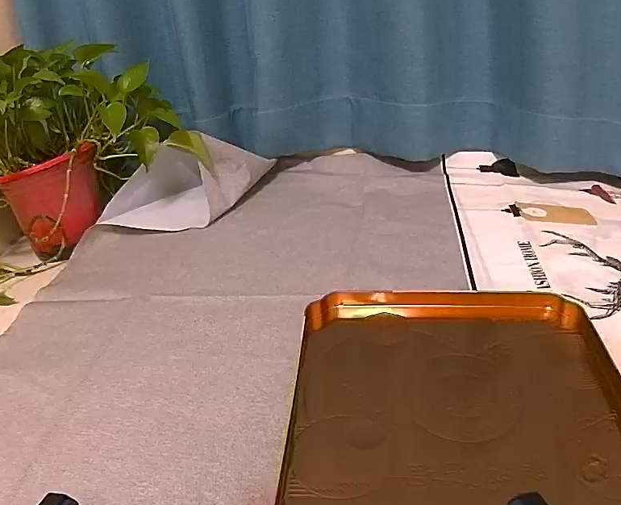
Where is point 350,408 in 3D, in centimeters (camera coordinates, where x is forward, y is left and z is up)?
(34.7, -3.0, -11.2)

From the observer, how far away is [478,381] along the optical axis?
359mm

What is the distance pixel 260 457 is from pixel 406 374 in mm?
132

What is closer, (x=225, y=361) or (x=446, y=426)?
(x=446, y=426)

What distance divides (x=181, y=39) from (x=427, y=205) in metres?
0.44

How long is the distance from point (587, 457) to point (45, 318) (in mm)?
550

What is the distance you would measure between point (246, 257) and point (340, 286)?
13.3cm

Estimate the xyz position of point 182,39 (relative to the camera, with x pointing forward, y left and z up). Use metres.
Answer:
(0.692, 0.186, 0.332)

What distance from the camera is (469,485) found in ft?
0.91

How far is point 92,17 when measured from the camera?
2.250 ft

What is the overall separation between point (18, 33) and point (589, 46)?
3.026 ft

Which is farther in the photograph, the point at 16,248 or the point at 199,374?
the point at 16,248

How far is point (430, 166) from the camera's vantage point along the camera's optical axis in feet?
2.61

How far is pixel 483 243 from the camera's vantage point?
560 millimetres

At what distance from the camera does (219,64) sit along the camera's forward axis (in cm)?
74.2

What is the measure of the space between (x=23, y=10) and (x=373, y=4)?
582 mm

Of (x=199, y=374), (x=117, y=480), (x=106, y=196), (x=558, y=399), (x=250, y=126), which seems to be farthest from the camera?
(x=250, y=126)

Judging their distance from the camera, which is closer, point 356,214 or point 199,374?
point 199,374

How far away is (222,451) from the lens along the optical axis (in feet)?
1.06

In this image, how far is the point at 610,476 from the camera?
261 millimetres

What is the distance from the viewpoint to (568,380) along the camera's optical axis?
0.35 metres

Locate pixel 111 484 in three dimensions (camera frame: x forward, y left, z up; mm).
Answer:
(299, 140, -157)

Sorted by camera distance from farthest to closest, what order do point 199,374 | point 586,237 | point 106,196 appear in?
point 106,196 → point 586,237 → point 199,374
